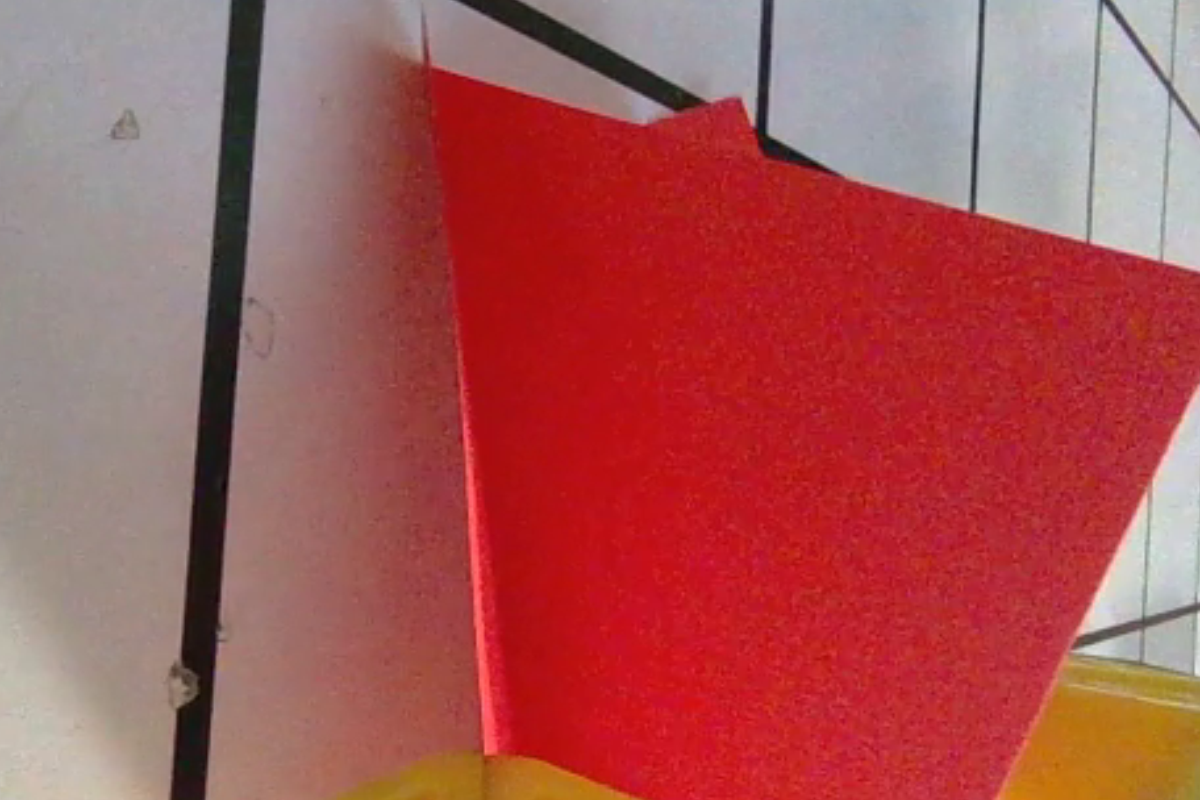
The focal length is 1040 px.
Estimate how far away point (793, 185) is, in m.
0.12
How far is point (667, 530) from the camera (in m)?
0.12
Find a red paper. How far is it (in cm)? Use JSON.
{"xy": [817, 435], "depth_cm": 11.8}
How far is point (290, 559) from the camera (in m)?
0.11
